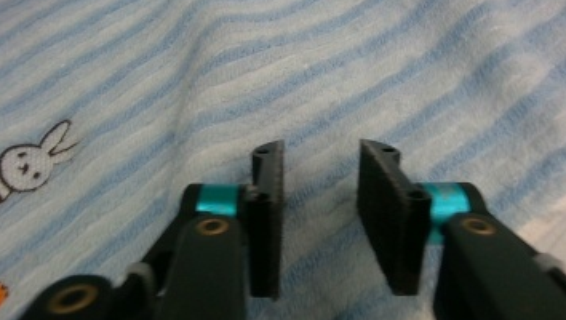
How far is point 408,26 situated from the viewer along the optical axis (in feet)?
0.488

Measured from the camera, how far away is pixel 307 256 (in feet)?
0.358

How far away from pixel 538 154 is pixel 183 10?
0.153 m

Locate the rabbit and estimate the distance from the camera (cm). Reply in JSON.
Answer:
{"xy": [23, 165], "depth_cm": 12.8}

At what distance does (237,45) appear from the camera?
0.144 meters

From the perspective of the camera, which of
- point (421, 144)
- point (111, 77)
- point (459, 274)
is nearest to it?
point (459, 274)

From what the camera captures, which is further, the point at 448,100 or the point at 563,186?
the point at 448,100

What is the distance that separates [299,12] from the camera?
15.6 centimetres

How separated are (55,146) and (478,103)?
16.1cm

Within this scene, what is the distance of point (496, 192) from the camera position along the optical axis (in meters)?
0.112

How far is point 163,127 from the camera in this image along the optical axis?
136 millimetres

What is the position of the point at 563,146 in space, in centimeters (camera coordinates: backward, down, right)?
(-11.6, -0.5, 9.5)

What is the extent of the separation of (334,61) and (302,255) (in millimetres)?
79

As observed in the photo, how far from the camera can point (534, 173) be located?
4.45 inches

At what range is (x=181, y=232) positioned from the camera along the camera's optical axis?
0.219 ft

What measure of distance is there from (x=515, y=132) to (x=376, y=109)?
0.049 metres

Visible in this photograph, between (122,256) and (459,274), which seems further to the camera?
(122,256)

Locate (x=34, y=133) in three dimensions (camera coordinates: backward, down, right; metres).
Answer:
(-0.134, -0.010, -0.096)
